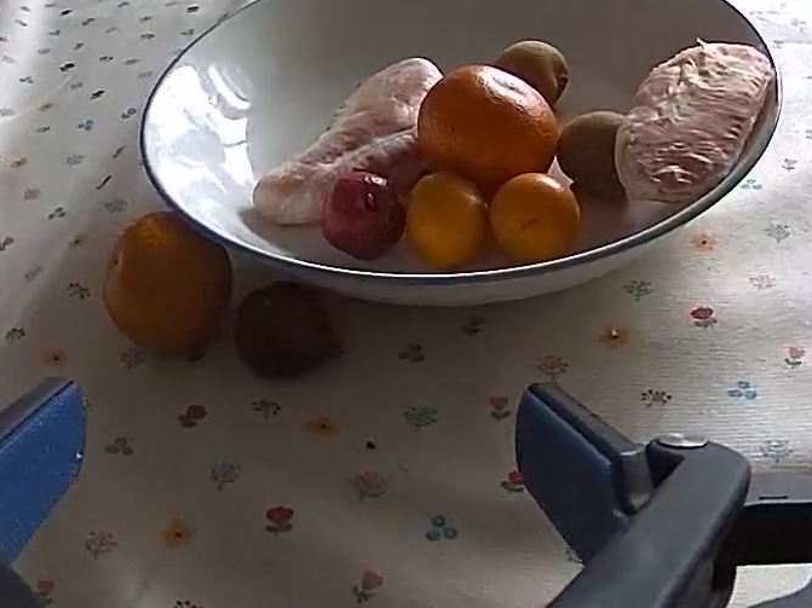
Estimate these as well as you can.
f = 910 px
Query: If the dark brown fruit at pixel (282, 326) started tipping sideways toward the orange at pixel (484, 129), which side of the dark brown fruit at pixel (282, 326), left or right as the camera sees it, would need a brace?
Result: right
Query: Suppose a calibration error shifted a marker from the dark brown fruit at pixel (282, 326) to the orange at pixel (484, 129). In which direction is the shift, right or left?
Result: right
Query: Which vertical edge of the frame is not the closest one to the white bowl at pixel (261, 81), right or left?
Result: right
